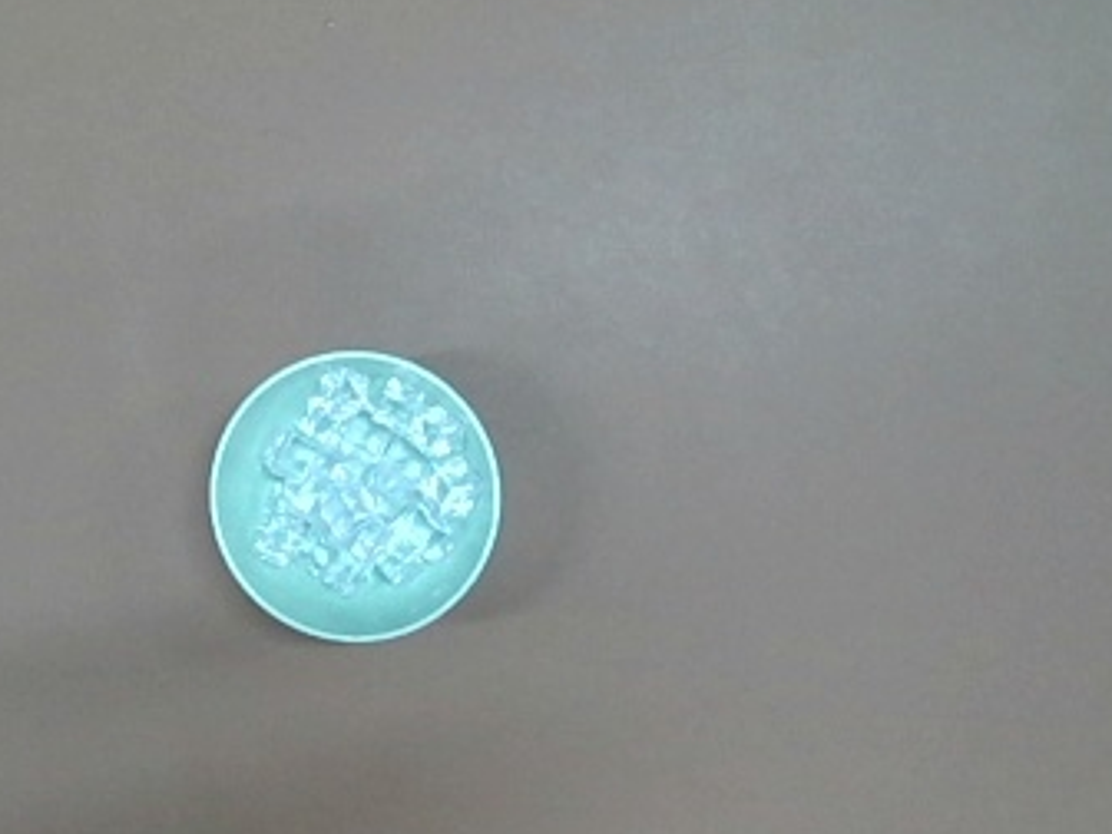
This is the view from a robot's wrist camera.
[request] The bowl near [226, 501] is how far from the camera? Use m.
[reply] The depth is 0.600 meters.
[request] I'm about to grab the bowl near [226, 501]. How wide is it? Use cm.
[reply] Around 13.6 centimeters, I'd say.
